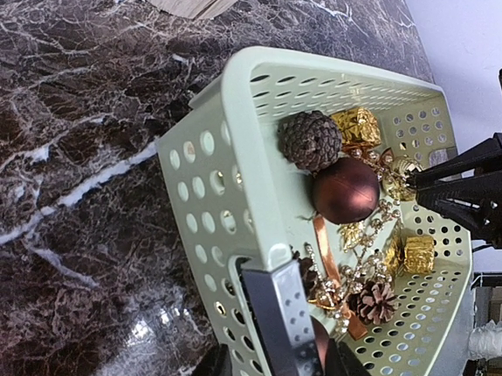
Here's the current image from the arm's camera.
The straight-line distance between the gripper tips and the shiny gold ball ornament at (x=395, y=183) is 0.228m.
